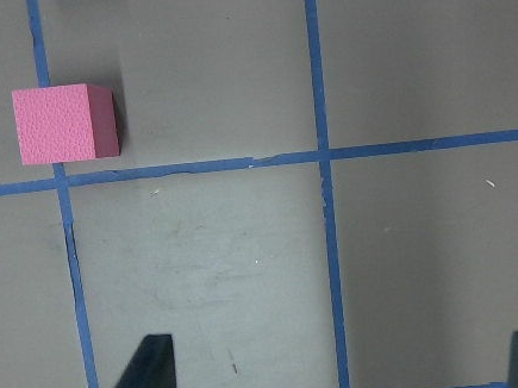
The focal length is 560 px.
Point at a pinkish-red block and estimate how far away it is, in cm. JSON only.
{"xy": [66, 123], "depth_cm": 43.8}
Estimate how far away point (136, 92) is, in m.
0.494
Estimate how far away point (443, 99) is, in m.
0.492
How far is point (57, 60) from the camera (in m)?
0.490
